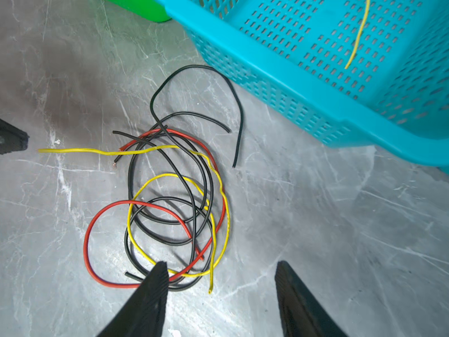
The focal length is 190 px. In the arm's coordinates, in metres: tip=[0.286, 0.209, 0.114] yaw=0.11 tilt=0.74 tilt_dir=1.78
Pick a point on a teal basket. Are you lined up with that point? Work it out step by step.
Teal basket: pixel (413, 100)
Going straight down, the gripper lands at: (235, 246)
Error right in the image: about 0.143 m
Error up in the image: about 0.110 m
Image right, in the arm's axes = (cos(yaw), sin(yaw)) = (cos(0.11), sin(0.11)) = (0.994, 0.110)
Image up, in the arm's axes = (-sin(yaw), cos(yaw)) = (-0.110, 0.994)
Move = error right * image right + error up * image up = 0.143 * (0.994, 0.110) + 0.110 * (-0.110, 0.994) = (0.130, 0.125) m
New position = tip + move = (0.286, 0.209) + (0.130, 0.125) = (0.416, 0.334) m
Length of the move = sqrt(0.130^2 + 0.125^2) = 0.180 m
Lined up (within 0.02 m)? 0.180 >= 0.02, so no
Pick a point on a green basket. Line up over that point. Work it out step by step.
Green basket: pixel (149, 12)
Going straight down, the gripper lands at: (235, 246)
Error right in the image: about -0.110 m
Error up in the image: about 0.271 m
Image right, in the arm's axes = (cos(yaw), sin(yaw)) = (cos(0.11), sin(0.11)) = (0.994, 0.110)
Image up, in the arm's axes = (-sin(yaw), cos(yaw)) = (-0.110, 0.994)
Move = error right * image right + error up * image up = -0.110 * (0.994, 0.110) + 0.271 * (-0.110, 0.994) = (-0.139, 0.257) m
New position = tip + move = (0.286, 0.209) + (-0.139, 0.257) = (0.147, 0.466) m
Length of the move = sqrt((-0.139)^2 + 0.257^2) = 0.292 m
Lined up to begin with (within 0.02 m)? 0.292 >= 0.02, so no
